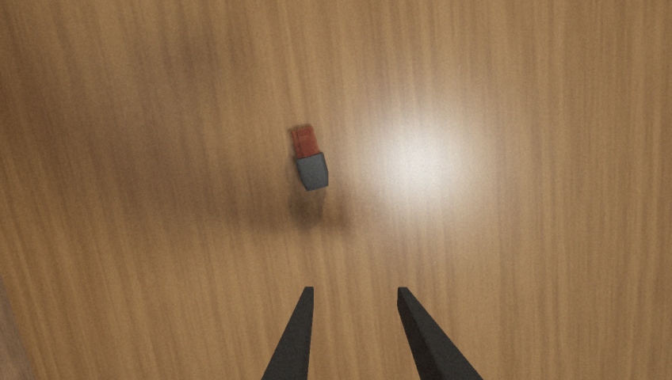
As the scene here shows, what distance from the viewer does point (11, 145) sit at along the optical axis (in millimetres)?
193

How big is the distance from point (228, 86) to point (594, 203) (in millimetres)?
218

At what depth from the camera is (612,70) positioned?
0.192 metres

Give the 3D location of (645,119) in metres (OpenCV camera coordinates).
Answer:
(0.173, -0.040, 0.197)

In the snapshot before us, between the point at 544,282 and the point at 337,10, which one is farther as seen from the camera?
the point at 544,282

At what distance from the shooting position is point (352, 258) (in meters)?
0.209

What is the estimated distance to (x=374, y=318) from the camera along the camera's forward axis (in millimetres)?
217

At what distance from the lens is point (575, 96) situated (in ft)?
0.637

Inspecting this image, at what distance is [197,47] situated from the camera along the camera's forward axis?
0.186m

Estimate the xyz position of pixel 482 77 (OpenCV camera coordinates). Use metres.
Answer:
(0.079, -0.061, 0.191)

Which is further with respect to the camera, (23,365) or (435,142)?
(23,365)

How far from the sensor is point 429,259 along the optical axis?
21.0cm

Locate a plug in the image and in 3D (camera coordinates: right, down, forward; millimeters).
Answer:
(310, 160), at (-13, -16, 185)

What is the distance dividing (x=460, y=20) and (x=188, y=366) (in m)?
0.257

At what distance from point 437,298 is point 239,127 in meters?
0.154

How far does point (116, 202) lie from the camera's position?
0.200 meters

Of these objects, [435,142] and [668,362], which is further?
[668,362]

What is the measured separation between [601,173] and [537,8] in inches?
3.91
